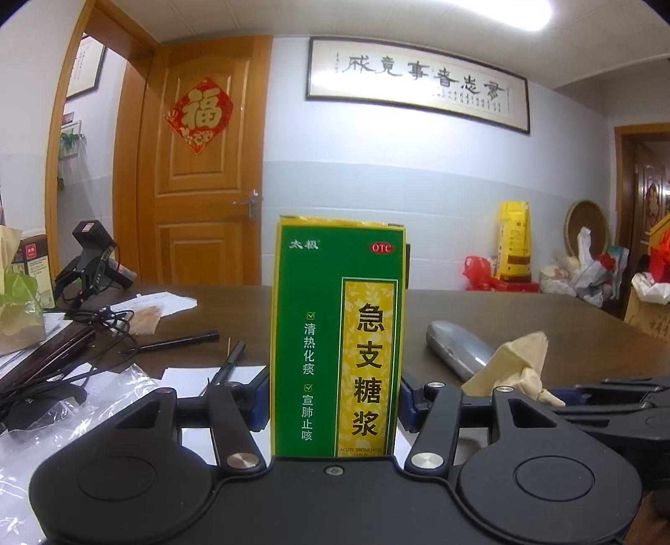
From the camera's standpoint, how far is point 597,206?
5.865 feet

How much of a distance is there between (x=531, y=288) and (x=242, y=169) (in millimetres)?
1927

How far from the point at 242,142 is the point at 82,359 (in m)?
1.62

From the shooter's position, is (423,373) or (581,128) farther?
(581,128)

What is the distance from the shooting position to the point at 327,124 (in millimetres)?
1693

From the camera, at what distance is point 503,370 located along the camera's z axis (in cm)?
20.2

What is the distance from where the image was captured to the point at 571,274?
1844 millimetres

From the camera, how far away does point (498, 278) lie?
1841mm

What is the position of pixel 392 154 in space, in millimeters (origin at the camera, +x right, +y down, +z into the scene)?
(339, -853, 1762)

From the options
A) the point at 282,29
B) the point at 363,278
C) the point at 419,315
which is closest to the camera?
the point at 363,278

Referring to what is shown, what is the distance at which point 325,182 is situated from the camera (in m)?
1.79

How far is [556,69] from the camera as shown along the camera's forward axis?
131.4 centimetres

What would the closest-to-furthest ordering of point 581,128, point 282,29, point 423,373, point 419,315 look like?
point 423,373 → point 419,315 → point 282,29 → point 581,128

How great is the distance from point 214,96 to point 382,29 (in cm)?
109.9

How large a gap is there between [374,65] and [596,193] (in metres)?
2.01

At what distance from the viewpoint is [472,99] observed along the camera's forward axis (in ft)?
5.43

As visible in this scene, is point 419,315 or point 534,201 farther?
point 534,201

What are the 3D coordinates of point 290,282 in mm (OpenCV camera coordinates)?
(-17, -5, 115)

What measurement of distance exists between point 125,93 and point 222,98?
736mm

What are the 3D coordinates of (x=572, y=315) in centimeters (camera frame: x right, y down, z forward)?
(49.0, 4.3, 51.9)

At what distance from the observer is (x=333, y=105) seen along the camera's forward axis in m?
1.66

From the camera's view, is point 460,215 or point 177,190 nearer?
point 177,190

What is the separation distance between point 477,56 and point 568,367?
2193mm
